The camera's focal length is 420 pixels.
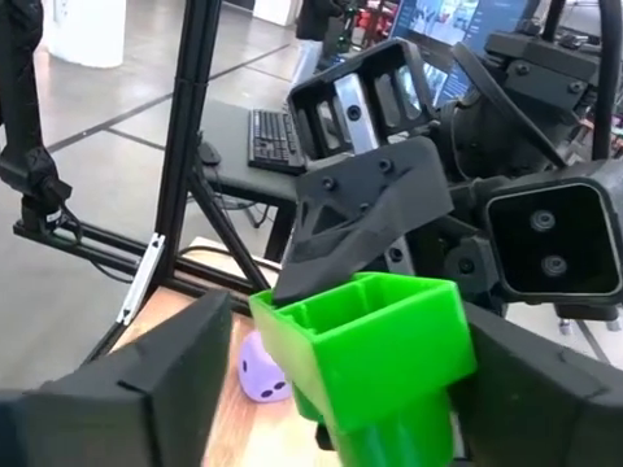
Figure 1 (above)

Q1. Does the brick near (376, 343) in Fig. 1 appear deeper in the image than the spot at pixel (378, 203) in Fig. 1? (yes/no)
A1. no

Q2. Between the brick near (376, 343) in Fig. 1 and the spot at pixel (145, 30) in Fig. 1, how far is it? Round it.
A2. It comes to 639 cm.

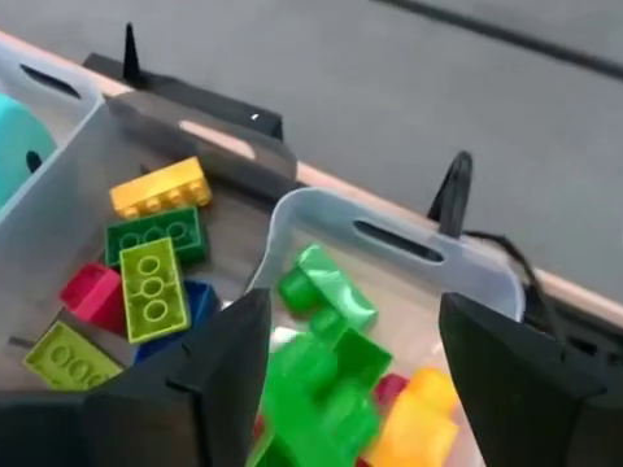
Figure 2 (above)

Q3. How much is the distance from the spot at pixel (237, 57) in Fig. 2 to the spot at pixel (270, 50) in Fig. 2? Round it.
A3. They're about 13 cm apart.

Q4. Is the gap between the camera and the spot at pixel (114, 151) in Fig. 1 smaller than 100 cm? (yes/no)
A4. no

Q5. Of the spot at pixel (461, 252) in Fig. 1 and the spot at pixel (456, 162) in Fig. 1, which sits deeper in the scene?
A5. The spot at pixel (456, 162) in Fig. 1, by depth.

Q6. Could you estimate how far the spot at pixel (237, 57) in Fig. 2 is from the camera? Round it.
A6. Looks like 161 cm.

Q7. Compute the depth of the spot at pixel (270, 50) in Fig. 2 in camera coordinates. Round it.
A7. Roughly 162 cm from the viewpoint.

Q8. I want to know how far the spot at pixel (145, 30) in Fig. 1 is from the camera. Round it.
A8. It's about 544 cm away.

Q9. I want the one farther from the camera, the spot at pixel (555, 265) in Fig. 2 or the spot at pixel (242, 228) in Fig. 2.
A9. The spot at pixel (555, 265) in Fig. 2 is the farther one.

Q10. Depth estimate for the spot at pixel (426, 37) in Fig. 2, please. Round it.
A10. Somewhere near 162 cm.

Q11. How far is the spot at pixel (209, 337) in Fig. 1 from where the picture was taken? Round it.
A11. I'd estimate 8 cm.

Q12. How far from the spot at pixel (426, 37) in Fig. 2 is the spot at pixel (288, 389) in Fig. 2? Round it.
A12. Straight line: 172 cm.

